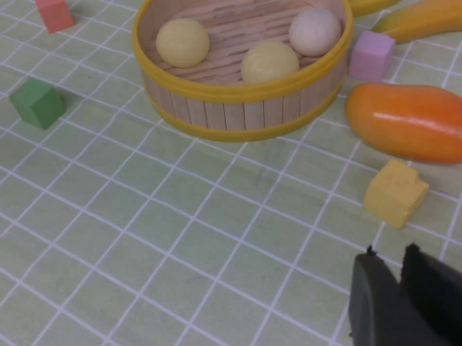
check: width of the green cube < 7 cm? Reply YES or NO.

YES

